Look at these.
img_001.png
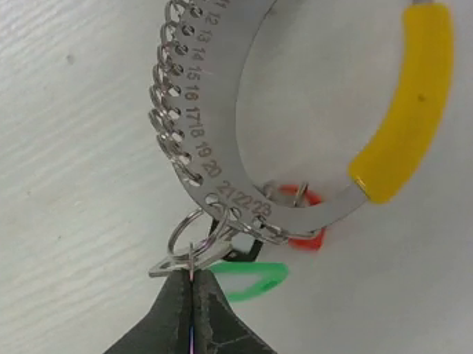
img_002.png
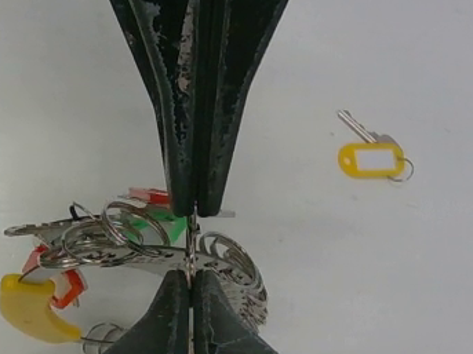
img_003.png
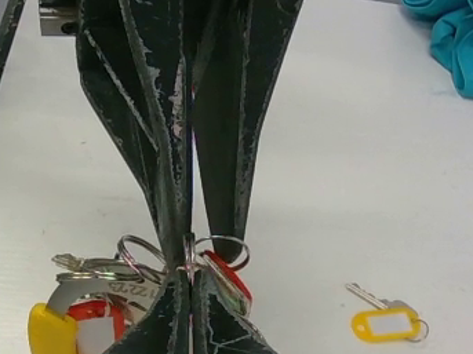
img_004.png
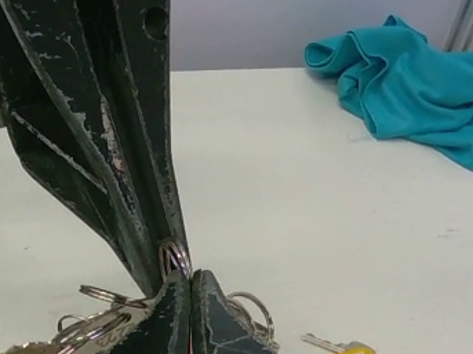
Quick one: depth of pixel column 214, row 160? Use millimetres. 549
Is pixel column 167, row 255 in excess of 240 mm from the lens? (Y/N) N
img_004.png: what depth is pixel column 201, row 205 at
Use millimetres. 492
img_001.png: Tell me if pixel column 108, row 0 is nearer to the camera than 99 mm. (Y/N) N
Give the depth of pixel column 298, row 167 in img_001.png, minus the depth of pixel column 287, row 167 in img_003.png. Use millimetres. -223
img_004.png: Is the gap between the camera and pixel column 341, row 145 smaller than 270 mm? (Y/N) N
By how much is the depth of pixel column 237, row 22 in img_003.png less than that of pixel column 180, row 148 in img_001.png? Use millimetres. 49
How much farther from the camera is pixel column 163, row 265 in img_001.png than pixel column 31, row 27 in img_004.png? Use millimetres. 94
